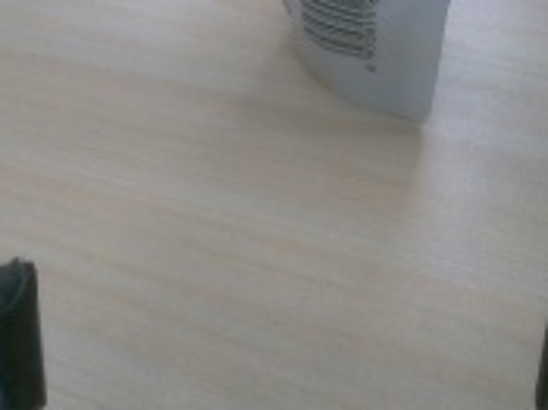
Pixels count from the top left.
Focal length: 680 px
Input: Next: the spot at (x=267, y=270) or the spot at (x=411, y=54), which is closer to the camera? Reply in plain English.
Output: The spot at (x=267, y=270).
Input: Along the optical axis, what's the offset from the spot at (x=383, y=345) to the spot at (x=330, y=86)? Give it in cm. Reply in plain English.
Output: By about 7.1 cm.
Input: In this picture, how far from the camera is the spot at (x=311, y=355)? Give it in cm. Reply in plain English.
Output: It's 13.5 cm away.
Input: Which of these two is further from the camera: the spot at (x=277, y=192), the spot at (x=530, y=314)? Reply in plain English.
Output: That would be the spot at (x=277, y=192).
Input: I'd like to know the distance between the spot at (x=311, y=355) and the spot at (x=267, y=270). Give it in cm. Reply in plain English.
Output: I'd say 2.5 cm.
